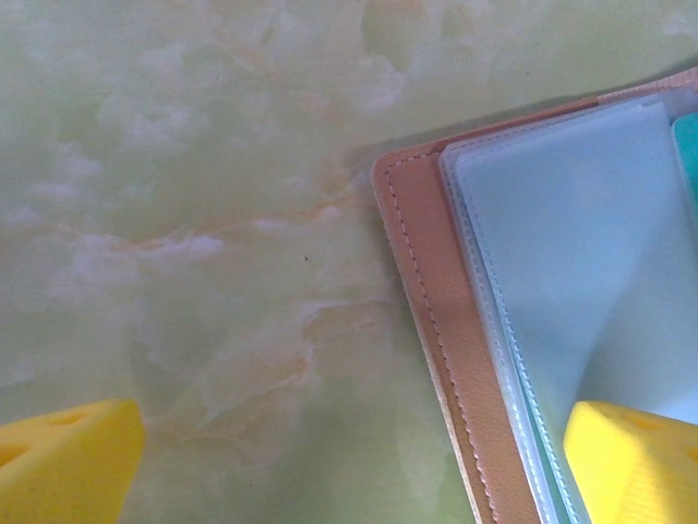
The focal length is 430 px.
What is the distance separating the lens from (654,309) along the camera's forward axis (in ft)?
0.325

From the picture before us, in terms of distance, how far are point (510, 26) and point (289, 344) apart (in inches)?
3.92

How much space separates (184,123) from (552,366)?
0.345ft

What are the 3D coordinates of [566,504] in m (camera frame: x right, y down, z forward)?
(0.050, 0.056, 0.098)

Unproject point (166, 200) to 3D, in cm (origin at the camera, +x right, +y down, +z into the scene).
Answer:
(-4.4, -1.5, 10.3)

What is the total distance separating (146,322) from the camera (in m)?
0.100

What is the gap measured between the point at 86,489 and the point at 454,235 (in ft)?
0.288

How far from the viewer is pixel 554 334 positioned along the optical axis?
0.321ft

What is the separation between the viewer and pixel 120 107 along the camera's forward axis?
0.345ft

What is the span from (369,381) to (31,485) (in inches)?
2.54

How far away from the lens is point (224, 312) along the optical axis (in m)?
0.101

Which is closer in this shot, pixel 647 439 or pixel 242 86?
pixel 647 439

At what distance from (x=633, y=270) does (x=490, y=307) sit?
3.4 centimetres

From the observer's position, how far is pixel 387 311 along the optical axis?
0.103 meters

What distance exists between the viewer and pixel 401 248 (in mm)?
104

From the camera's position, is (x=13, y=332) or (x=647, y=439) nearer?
(x=647, y=439)

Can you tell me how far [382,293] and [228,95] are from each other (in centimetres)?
6.2

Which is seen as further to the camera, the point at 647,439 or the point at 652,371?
the point at 652,371

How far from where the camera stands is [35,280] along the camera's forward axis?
100 millimetres

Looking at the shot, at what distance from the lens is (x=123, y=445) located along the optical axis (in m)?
0.086

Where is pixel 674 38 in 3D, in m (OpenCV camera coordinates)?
(0.087, -0.059, 0.113)
